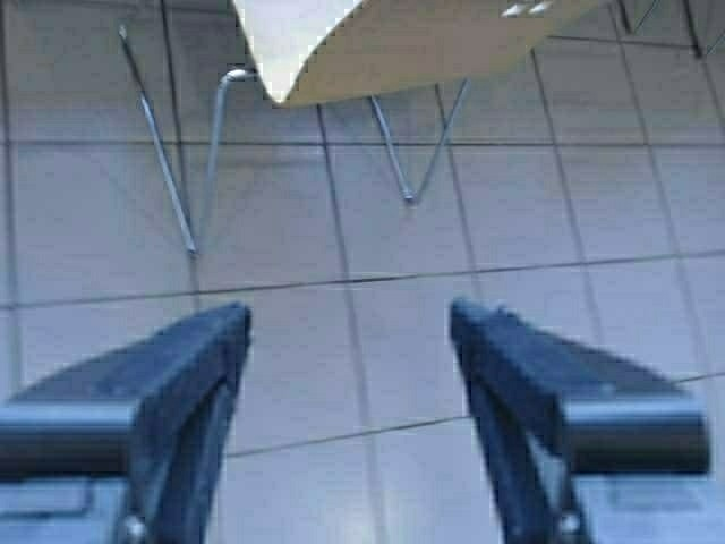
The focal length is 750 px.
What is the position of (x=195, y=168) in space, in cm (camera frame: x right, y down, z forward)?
(-29.4, -22.1, 133.7)

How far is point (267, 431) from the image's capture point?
1.28 meters

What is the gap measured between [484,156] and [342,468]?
0.71 metres

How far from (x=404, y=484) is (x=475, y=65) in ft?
2.44

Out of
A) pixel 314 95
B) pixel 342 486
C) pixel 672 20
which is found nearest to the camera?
pixel 314 95

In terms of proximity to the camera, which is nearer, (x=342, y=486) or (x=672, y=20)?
(x=342, y=486)

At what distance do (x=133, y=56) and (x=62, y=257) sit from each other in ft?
1.29

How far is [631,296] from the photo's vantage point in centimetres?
164.2

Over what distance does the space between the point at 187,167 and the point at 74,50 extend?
274 mm

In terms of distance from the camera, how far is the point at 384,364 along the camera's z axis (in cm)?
138.4

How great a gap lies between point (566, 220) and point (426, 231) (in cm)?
34.8

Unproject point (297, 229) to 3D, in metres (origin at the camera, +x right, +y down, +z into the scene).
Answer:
(-0.117, -0.116, 1.382)

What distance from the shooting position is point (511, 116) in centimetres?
163.5

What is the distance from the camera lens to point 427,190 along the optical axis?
151.0cm

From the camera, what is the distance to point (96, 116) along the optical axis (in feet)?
4.24

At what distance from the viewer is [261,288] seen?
1.33m

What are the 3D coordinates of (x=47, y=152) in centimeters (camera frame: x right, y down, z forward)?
(-52.0, -23.2, 124.8)

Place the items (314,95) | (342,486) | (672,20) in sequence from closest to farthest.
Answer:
(314,95) < (342,486) < (672,20)

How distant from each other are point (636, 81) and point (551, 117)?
0.27 meters

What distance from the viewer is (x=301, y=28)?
0.82 metres

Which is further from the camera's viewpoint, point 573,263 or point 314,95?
point 573,263

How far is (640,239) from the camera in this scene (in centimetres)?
168.9

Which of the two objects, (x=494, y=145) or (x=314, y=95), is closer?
(x=314, y=95)
